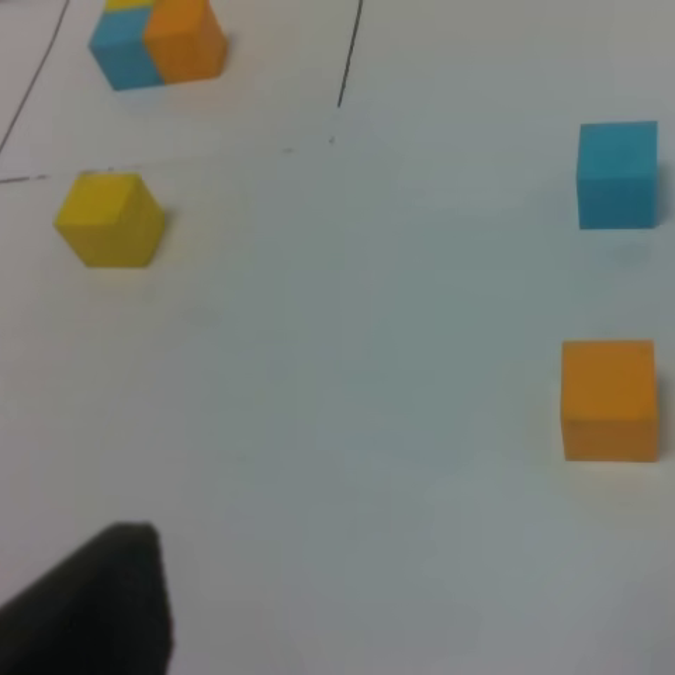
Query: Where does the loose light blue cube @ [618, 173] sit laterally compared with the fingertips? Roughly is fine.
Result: For the loose light blue cube @ [618, 173]: 9 centimetres right.
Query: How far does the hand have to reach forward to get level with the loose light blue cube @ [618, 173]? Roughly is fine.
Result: The loose light blue cube @ [618, 173]: 33 centimetres.
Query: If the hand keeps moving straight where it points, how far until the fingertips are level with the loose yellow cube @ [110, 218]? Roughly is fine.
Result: The loose yellow cube @ [110, 218] is 38 centimetres ahead.
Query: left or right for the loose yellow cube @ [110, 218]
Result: I'd say left.
